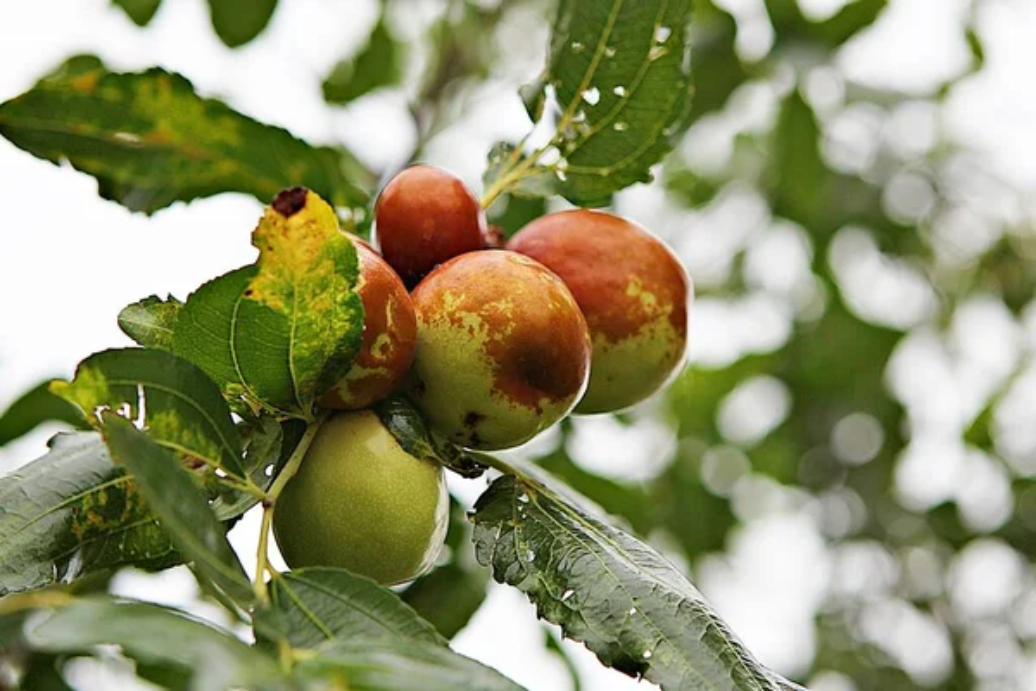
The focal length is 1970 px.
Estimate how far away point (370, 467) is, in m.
0.328
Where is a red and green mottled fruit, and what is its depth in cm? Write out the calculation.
Location: (617, 299)
Edge pixels: (574, 209), (658, 389)
Apparent span = √((658 − 574)² + (389 − 209)²) = 199 px
Real span ≈ 3.7 cm
Distance from the camera = focal length × real span / apparent span = 1970 × 3.7 / 199 = 36.6 cm
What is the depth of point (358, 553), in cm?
32.8
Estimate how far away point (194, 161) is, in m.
0.429
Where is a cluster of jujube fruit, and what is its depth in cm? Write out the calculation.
Location: (475, 360)
Edge pixels: (278, 543), (631, 221)
Apparent span = √((631 − 278)² + (543 − 221)²) = 478 px
Real span ≈ 8.2 cm
Distance from the camera = focal length × real span / apparent span = 1970 × 8.2 / 478 = 33.8 cm
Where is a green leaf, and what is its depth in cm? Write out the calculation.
Location: (280, 311)
Edge pixels: (239, 396), (330, 208)
Apparent span = √((330 − 239)² + (396 − 208)²) = 209 px
Real span ≈ 3.3 cm
Distance from the camera = focal length × real span / apparent span = 1970 × 3.3 / 209 = 31.1 cm
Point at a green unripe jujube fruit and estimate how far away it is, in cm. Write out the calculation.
Location: (363, 503)
Edge pixels: (292, 477), (444, 536)
Apparent span = √((444 − 292)² + (536 − 477)²) = 163 px
Real span ≈ 2.7 cm
Distance from the camera = focal length × real span / apparent span = 1970 × 2.7 / 163 = 32.6 cm
